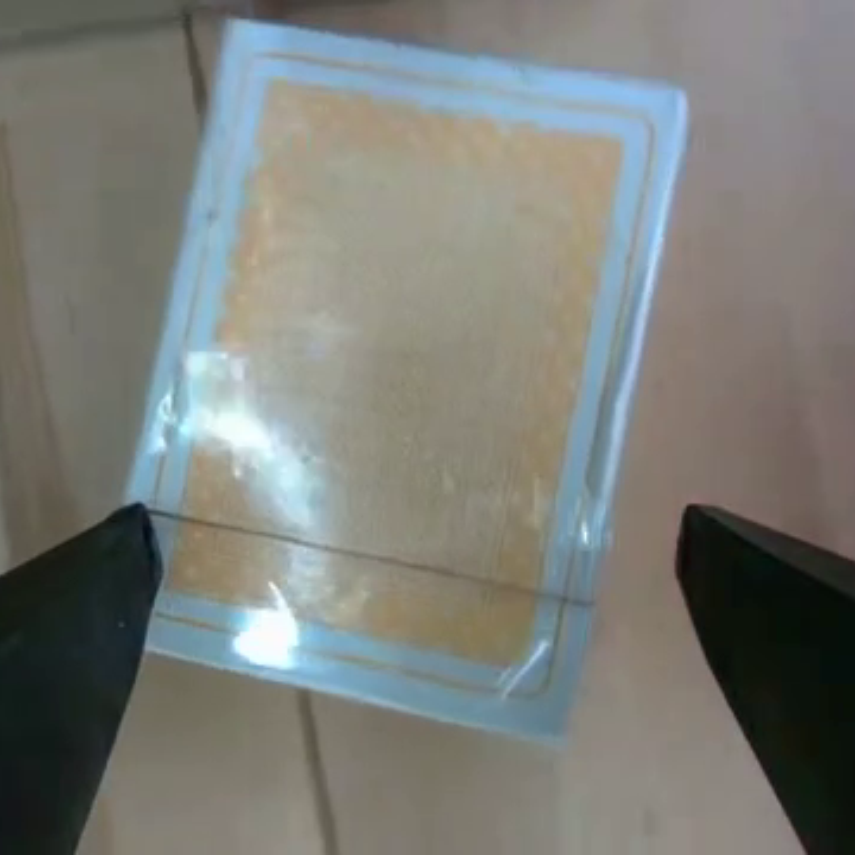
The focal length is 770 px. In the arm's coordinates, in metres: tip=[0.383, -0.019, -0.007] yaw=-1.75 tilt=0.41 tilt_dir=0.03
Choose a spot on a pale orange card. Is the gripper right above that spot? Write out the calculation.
Pale orange card: pixel (400, 369)
Where the gripper would land: (433, 551)
Gap right in the image ≈ -0.005 m
Gap up in the image ≈ 0.026 m
Image right, in the arm's axes = (cos(yaw), sin(yaw)) = (cos(-1.75), sin(-1.75)) = (-0.178, -0.984)
Image up, in the arm's axes = (-sin(yaw), cos(yaw)) = (0.984, -0.178)
Move = gap right × image right + gap up × image up = -0.005 × (-0.178, -0.984) + 0.026 × (0.984, -0.178) = (0.026, 0.000) m
Target = tip + move = (0.383, -0.019) + (0.026, 0.000) = (0.409, -0.019) m
Length of the move = √(0.026² + 0.000²) = 0.026 m
Lined up (within 0.02 m)? 0.026 ≥ 0.02, so no
